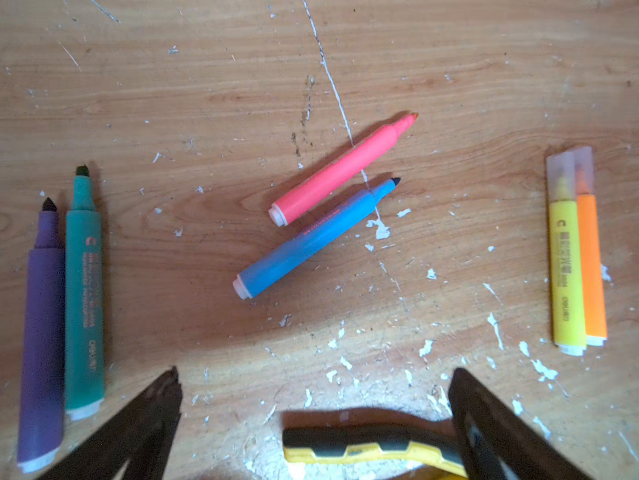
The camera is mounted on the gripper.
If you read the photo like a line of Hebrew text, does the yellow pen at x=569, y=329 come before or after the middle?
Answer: before
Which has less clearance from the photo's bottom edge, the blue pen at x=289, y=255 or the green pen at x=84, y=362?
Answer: the green pen
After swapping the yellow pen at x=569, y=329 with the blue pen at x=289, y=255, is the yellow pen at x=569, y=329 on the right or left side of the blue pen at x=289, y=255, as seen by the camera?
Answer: left
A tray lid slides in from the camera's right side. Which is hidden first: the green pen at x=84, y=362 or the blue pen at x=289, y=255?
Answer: the blue pen
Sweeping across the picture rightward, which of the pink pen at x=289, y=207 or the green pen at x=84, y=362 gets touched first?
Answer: the green pen
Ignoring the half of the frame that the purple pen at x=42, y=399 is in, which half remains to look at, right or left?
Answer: right
